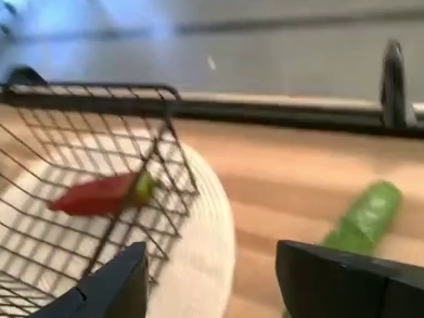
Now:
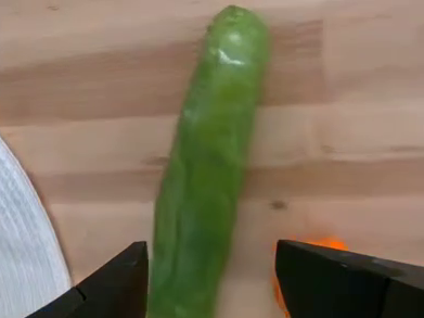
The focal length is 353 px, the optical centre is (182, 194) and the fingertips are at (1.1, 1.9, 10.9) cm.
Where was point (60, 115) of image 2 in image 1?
[268, 206]
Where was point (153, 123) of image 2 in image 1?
[318, 223]
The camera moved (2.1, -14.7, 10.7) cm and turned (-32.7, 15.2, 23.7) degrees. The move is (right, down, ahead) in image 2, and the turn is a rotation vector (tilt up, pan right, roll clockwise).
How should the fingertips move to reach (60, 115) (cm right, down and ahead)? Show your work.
Same point in image 1: (268, 206)
Lens distortion: small
Without the rotation = (268, 206) rotated by (32.7, -15.2, -23.7) degrees = (130, -31)
Disparity in y = -31 - 115 = -146 px
Pixels from centre = -31 - 194 = -225 px
Depth = (focal length * move down - pixels from centre * move ahead) / disparity = (353 * (-14.7) - (-225) * 10.7) / (-146) = (-5189.1 - (-2407.5)) / (-146) = -2781.6 / (-146) = 19.1 cm
Right of the camera = (x - centre x) * depth / focal length = (60 - 182) * 19.1 / 353 = -6.6 cm
Down from the camera = (y - centre y) * depth / focal length = (115 - 194) * 19.1 / 353 = -4.3 cm
From the fingertips = (right, down, depth) - fingertips = (-6.6, -4.3, 19.1) - (1.1, 1.9, 10.9) = (-7.7, -6.2, 8.2) cm
If I closed now, would that point be between the fingertips? no
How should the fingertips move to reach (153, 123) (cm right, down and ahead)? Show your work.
Same point in image 1: (318, 223)
Lens distortion: small
Without the rotation = (318, 223) rotated by (32.7, -15.2, -23.7) degrees = (187, -30)
Disparity in y = -30 - 123 = -153 px
Pixels from centre = -30 - 194 = -224 px
Depth = (focal length * move down - pixels from centre * move ahead) / disparity = (353 * (-14.7) - (-224) * 10.7) / (-153) = (-5189.1 - (-2396.8)) / (-153) = -2792.3 / (-153) = 18.3 cm
Right of the camera = (x - centre x) * depth / focal length = (153 - 182) * 18.3 / 353 = -1.5 cm
Down from the camera = (y - centre y) * depth / focal length = (123 - 194) * 18.3 / 353 = -3.7 cm
From the fingertips = (right, down, depth) - fingertips = (-1.5, -3.7, 18.3) - (1.1, 1.9, 10.9) = (-2.6, -5.6, 7.4) cm
If I closed now, would that point be between the fingertips? no
